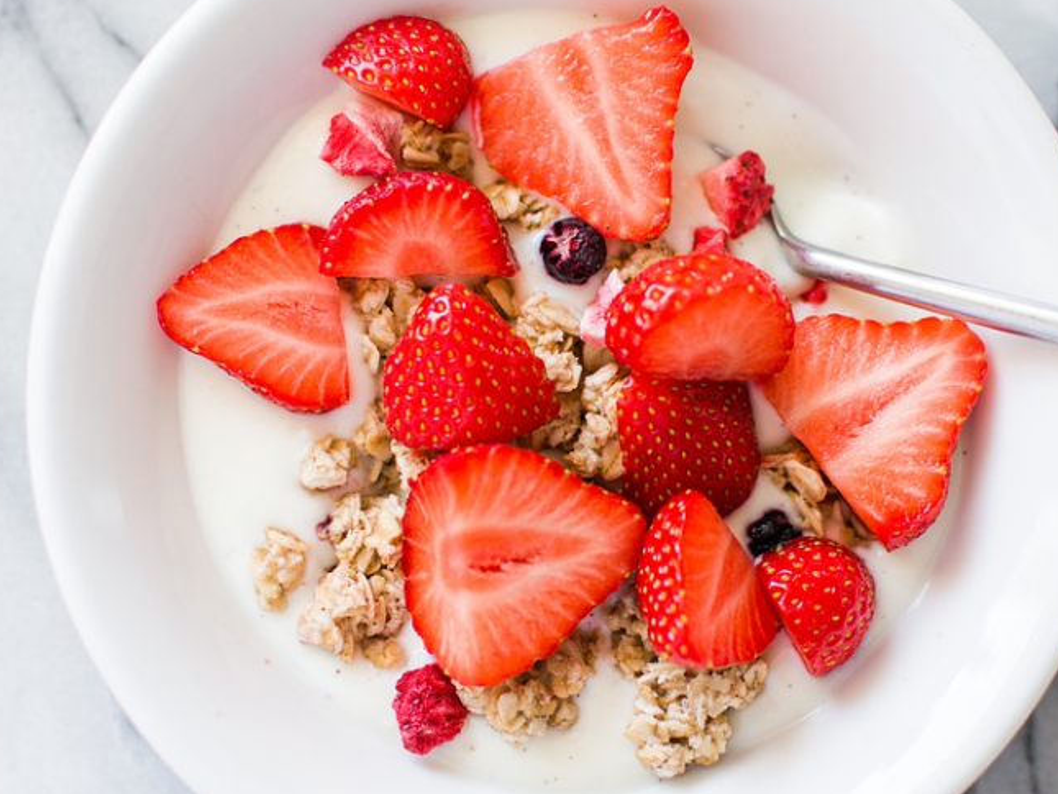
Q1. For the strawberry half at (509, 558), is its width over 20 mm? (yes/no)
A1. Yes

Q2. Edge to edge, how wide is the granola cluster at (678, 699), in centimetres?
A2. 2.3 cm

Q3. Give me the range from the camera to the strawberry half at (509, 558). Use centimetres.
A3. 25.3 cm

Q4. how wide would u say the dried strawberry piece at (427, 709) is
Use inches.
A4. 0.4 in

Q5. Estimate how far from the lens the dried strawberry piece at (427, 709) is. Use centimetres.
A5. 26.1 cm

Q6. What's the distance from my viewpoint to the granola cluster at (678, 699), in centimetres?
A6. 26.5 cm

